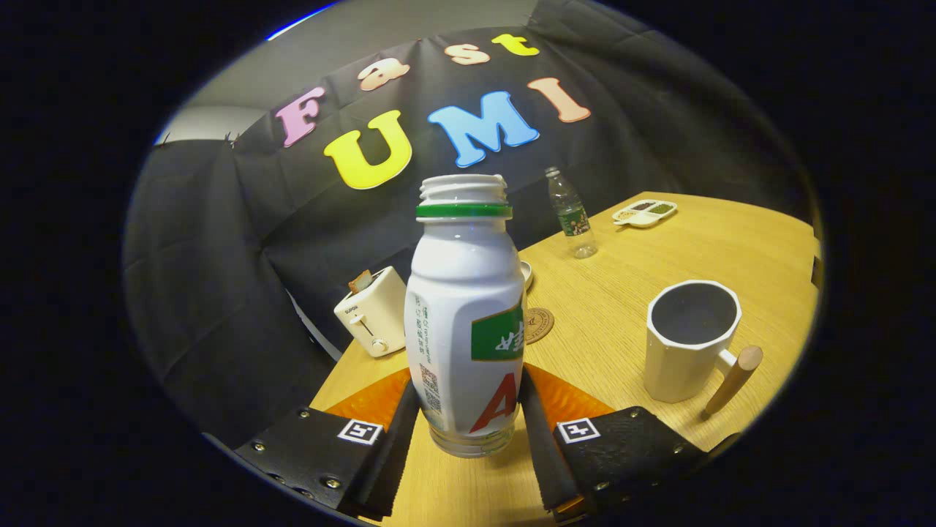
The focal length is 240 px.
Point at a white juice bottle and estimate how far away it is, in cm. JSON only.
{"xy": [464, 315], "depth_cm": 8.2}
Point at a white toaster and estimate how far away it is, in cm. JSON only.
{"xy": [371, 318], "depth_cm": 42.9}
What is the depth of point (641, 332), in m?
0.224
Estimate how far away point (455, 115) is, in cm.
67.7
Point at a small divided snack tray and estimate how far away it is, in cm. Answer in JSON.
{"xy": [645, 213], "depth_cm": 53.3}
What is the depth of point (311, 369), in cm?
63.5
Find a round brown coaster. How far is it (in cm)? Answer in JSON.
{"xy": [538, 326], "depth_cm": 34.3}
